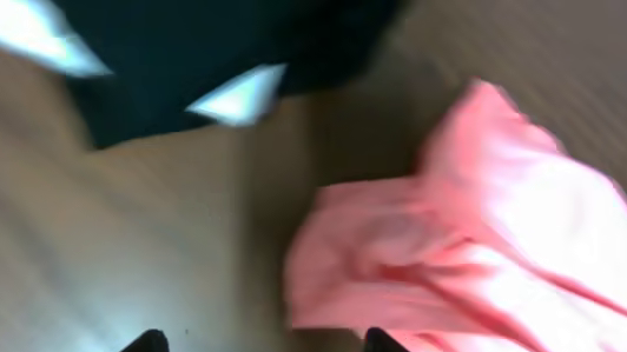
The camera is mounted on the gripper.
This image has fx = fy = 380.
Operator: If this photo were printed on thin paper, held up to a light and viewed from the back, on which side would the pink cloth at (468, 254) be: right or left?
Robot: left
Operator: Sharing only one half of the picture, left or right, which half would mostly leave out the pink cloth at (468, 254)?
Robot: left
